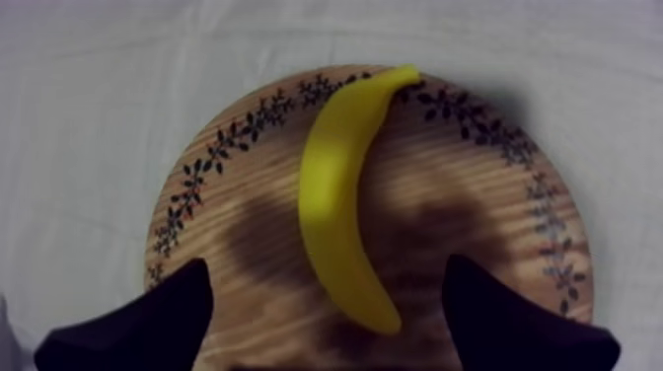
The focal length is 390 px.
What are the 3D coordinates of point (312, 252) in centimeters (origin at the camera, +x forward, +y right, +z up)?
(20.0, -1.6, -3.4)

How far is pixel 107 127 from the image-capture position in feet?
0.923

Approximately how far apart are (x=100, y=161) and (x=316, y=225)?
0.216 metres

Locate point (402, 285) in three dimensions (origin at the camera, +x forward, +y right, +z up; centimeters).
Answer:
(22.1, 3.5, -5.8)

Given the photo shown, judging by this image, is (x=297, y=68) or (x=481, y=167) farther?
(x=297, y=68)

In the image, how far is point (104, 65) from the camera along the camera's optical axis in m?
0.287

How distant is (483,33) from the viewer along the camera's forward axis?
8.57 inches

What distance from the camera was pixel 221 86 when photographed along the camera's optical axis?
0.256 meters

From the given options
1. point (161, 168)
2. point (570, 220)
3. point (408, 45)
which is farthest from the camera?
point (161, 168)

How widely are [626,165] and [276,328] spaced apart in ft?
0.821

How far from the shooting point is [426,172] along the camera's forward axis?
8.57 inches

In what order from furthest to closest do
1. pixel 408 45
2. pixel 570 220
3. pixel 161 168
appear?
pixel 161 168 > pixel 408 45 > pixel 570 220

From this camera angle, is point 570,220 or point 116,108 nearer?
point 570,220

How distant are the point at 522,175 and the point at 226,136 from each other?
7.29 inches

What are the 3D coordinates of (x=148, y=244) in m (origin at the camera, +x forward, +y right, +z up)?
(0.256, -0.143, -0.042)

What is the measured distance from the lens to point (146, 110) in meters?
0.271

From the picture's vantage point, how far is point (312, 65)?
0.793ft

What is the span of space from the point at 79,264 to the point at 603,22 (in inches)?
18.23

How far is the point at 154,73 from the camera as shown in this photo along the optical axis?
27.1 centimetres

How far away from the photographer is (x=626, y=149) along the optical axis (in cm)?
19.4

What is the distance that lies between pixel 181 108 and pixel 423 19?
0.600 feet

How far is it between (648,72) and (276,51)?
25.9 centimetres
